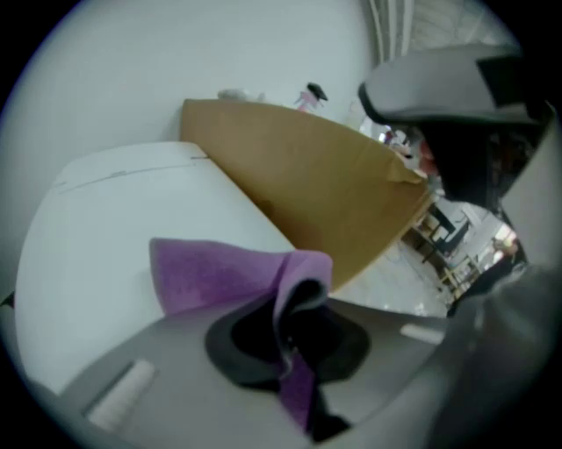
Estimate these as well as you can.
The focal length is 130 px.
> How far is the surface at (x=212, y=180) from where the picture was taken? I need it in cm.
About 23.4 centimeters
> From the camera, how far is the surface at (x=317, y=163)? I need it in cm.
About 18.7 centimeters
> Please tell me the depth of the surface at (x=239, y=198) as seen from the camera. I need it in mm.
About 223 millimeters
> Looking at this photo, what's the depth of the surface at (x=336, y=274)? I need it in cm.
About 24.2 centimeters
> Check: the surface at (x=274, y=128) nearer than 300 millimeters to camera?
Yes
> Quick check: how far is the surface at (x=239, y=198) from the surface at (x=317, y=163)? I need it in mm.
About 141 millimeters
